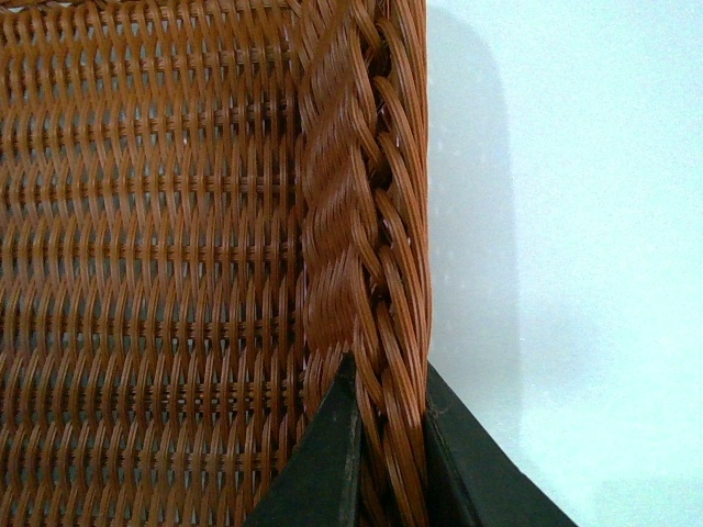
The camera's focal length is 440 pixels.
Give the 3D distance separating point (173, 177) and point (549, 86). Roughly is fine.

15 cm

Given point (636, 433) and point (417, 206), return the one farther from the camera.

point (636, 433)

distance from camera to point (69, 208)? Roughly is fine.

16 cm

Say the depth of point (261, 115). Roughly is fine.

16 cm

